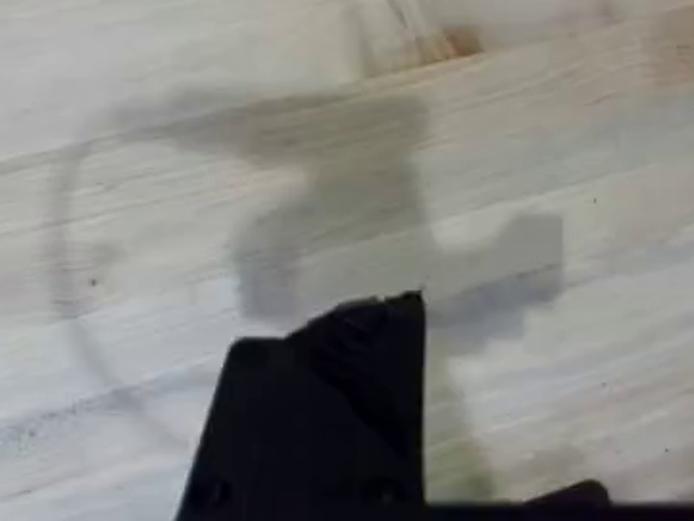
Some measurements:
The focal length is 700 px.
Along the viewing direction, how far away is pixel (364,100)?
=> Roughly 0.412 meters.
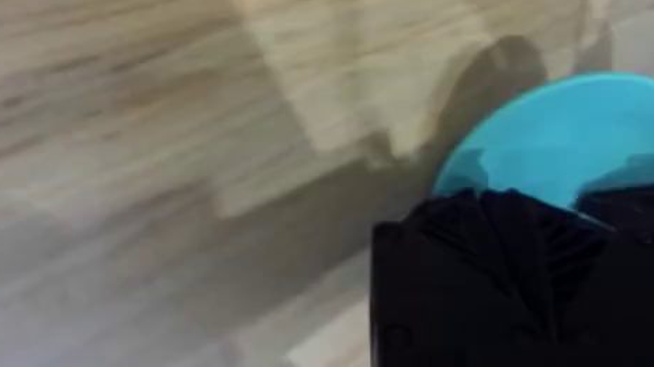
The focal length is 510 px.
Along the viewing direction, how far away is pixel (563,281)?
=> Roughly 0.145 meters.
